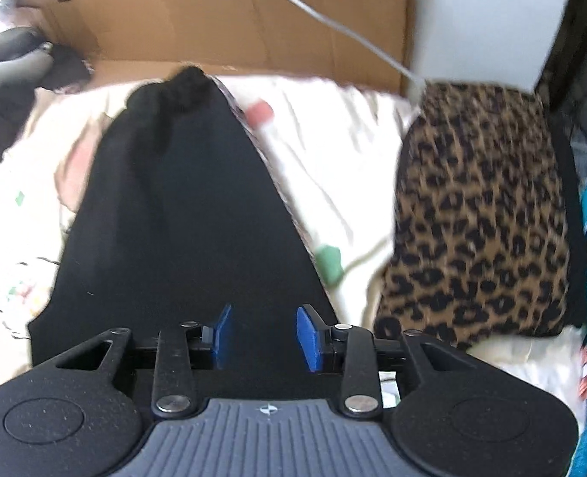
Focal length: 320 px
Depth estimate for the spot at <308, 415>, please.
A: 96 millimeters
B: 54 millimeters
B: 54 millimeters
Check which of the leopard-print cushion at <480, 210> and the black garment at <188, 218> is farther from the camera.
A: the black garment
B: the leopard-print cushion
A: the black garment
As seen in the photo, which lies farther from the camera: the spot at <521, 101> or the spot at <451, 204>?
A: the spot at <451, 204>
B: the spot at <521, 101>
B: the spot at <521, 101>
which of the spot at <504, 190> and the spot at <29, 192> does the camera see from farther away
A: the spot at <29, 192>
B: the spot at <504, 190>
A: the spot at <29, 192>
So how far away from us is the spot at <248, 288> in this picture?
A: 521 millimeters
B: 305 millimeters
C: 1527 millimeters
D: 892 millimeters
B: 305 millimeters
